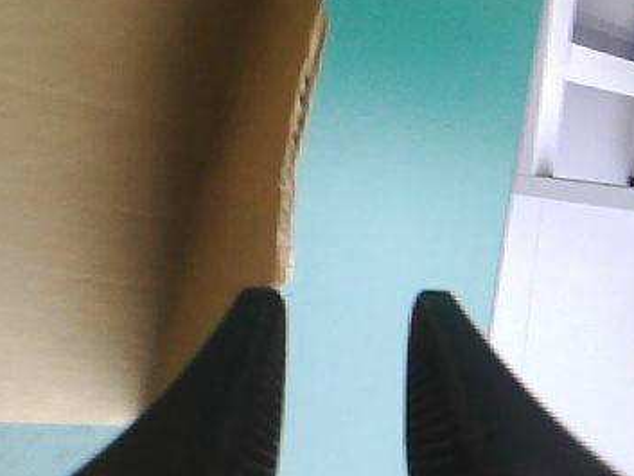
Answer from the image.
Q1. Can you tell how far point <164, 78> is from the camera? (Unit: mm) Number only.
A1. 314

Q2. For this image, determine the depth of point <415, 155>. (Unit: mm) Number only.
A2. 443

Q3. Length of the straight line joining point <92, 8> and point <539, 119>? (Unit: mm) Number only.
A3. 1433

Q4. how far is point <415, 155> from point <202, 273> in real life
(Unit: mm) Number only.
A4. 159

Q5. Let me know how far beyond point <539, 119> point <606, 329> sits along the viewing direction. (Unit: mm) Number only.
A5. 539

